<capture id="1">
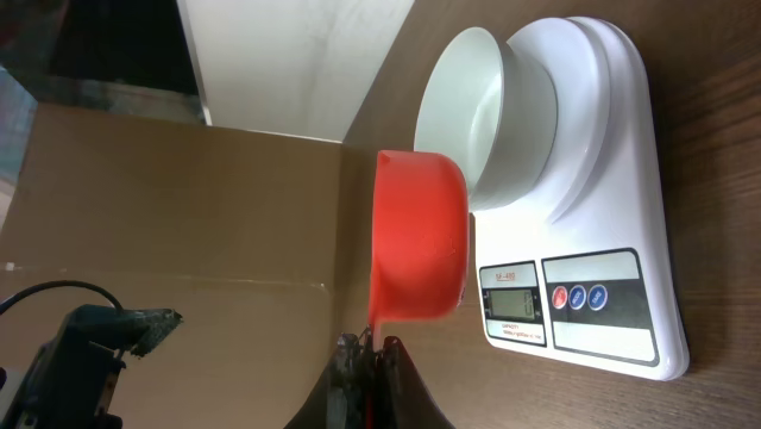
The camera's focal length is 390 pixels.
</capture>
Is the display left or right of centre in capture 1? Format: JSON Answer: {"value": "right"}
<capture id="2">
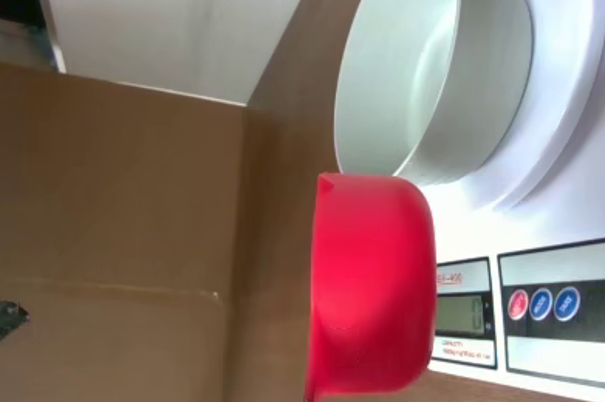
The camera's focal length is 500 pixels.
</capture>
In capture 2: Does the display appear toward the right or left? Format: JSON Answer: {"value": "right"}
